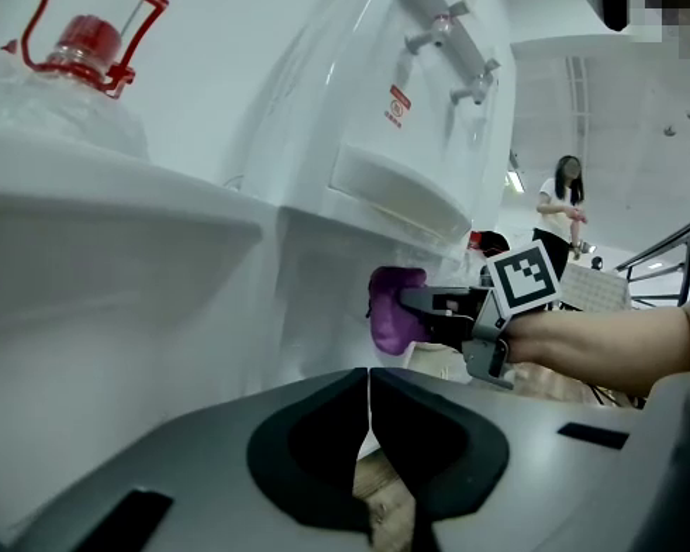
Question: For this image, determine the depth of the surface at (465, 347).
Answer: Its depth is about 218 mm.

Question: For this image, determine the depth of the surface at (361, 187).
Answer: Its depth is about 154 mm.

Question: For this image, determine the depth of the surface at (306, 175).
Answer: Its depth is about 137 mm.

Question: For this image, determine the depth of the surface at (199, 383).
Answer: Its depth is about 131 mm.

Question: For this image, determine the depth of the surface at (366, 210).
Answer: Its depth is about 165 mm.

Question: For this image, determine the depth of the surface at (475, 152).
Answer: Its depth is about 276 mm.

